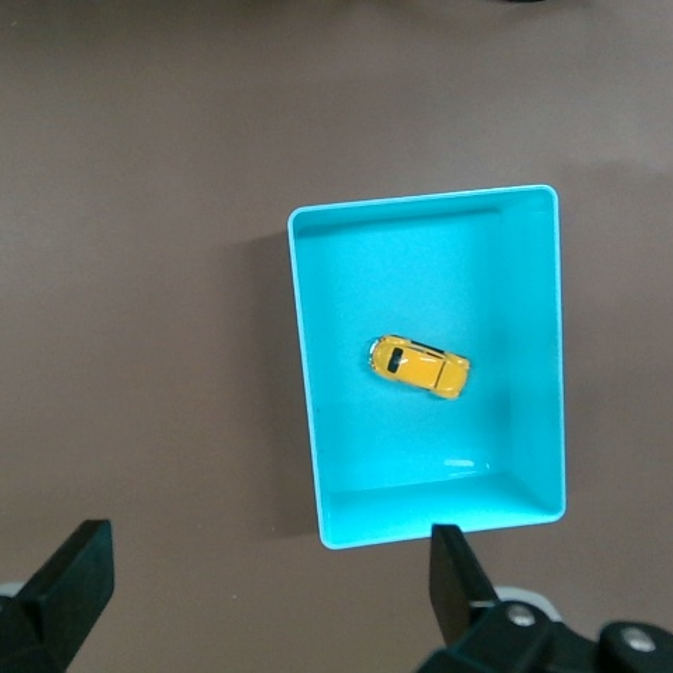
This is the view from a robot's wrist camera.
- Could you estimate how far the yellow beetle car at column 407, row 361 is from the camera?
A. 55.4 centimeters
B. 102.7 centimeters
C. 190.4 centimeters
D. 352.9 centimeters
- A.
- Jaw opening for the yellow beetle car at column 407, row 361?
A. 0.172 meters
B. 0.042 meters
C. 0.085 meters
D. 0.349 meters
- B.
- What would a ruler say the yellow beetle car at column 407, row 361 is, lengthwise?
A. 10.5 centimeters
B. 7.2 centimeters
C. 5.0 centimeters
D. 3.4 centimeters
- A.
